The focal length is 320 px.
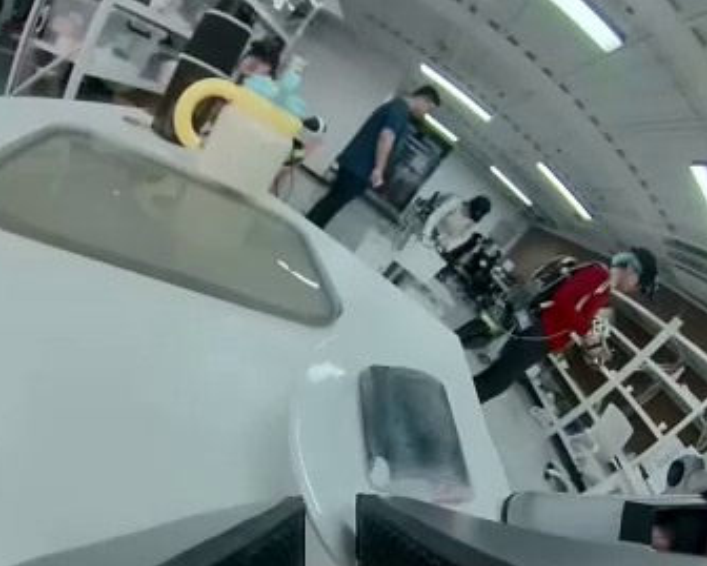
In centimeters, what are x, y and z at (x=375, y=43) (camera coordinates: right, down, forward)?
(40.3, -406.1, 487.4)

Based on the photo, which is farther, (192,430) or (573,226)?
(573,226)

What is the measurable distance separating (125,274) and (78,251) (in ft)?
0.128

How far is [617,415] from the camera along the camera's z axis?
2230mm

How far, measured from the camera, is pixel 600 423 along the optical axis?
220.5cm

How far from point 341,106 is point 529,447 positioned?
18.446 feet

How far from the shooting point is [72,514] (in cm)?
7.6

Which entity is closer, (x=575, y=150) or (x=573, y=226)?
(x=575, y=150)

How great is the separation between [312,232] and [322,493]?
0.464 meters

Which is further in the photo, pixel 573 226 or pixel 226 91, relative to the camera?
pixel 573 226

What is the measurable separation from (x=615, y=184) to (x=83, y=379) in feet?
16.557

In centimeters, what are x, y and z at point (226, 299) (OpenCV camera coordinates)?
(-10.4, 1.2, 25.0)

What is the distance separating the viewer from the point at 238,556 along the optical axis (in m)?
0.056

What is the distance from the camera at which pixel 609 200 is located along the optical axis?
3914mm

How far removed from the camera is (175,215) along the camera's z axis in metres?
0.299

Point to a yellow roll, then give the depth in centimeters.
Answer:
[228,89], 40.3 centimeters

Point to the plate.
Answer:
(322,426)

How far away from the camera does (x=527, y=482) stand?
1.918 metres

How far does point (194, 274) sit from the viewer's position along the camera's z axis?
0.791ft
